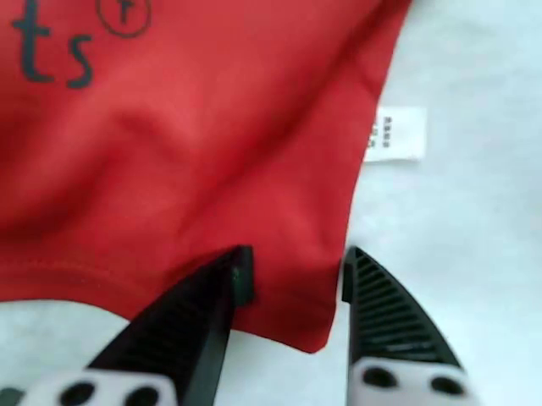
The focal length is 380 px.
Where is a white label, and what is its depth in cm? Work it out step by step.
Pixel: (394, 134)
Opposite edges: (371, 134), (427, 134)
Span in pixels = 427 − 371 = 56 px
Real span ≈ 1.6 cm
Depth = focal length × real span ÷ span in pixels = 380 × 1.6 ÷ 56 = 10.9 cm
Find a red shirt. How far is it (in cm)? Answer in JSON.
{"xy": [186, 151], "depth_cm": 11.5}
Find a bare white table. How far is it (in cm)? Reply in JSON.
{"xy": [474, 211], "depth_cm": 11.7}
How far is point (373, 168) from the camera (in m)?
0.12
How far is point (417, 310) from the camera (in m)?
0.10
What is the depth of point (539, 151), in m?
0.11
